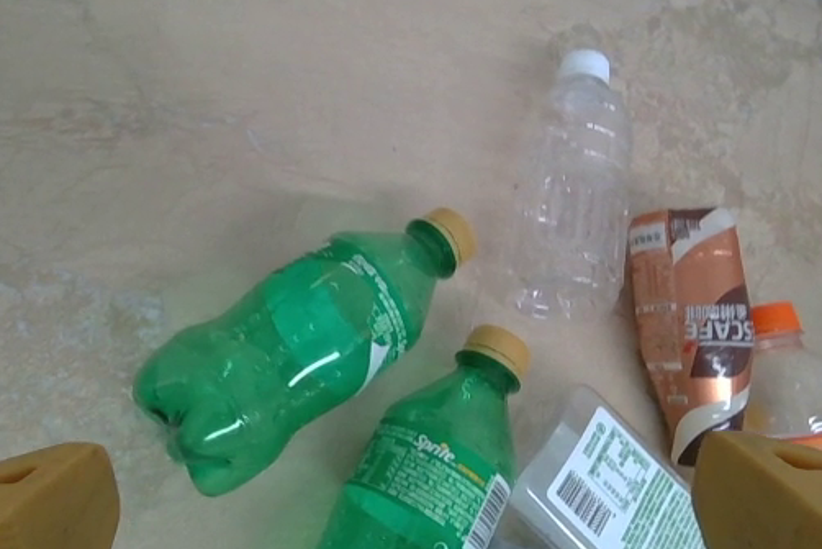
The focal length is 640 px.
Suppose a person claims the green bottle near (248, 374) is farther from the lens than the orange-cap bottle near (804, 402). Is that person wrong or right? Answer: wrong
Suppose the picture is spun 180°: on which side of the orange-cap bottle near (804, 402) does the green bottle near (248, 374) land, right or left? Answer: right
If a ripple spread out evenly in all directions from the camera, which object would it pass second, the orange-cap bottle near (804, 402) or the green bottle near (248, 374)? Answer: the orange-cap bottle
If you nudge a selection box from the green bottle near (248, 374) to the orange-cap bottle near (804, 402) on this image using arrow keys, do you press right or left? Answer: right
